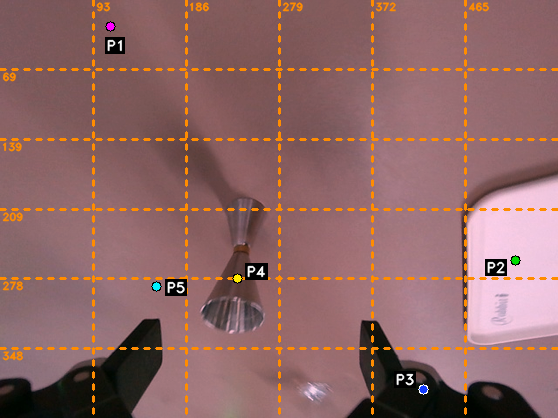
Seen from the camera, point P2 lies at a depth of 0.377 m.
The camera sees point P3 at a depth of 0.098 m.
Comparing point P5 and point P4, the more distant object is point P5.
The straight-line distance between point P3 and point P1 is 0.263 m.
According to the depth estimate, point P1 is 0.220 m from the camera.
